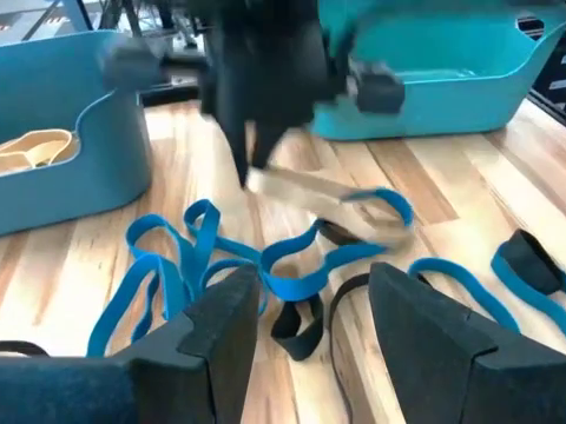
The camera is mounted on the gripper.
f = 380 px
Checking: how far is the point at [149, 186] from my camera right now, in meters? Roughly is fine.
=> About 0.41 m from the camera.
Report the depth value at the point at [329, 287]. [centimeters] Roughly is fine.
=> Approximately 30 cm.
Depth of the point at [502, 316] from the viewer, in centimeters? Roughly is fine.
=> Somewhere near 26 cm.
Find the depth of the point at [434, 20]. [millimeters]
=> The depth is 494 mm.
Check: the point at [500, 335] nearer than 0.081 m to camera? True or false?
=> True
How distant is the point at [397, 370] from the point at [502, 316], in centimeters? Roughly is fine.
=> About 22 cm apart.
